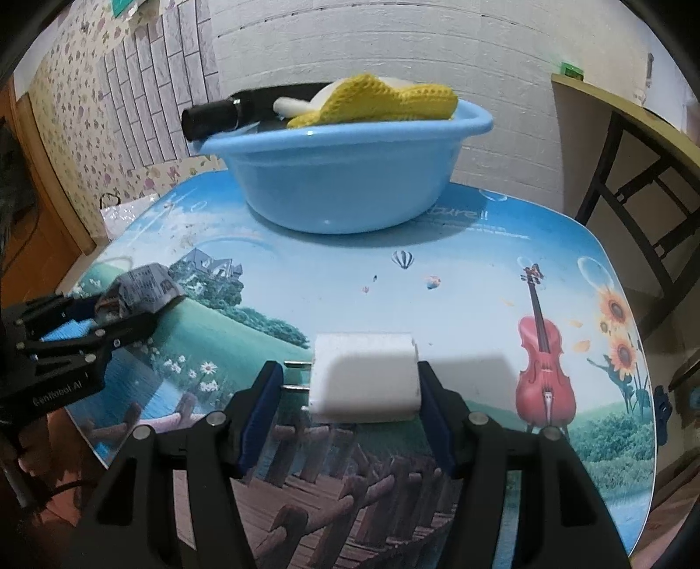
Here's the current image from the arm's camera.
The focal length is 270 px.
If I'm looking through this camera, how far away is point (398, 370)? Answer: 4.1 inches
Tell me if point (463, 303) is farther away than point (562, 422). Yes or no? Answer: Yes
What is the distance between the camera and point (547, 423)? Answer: 4.0 inches
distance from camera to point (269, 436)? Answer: 4.4 inches
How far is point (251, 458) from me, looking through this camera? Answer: 2.7 inches
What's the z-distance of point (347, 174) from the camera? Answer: 5.5 inches
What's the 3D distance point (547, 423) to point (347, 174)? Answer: 7.0 inches
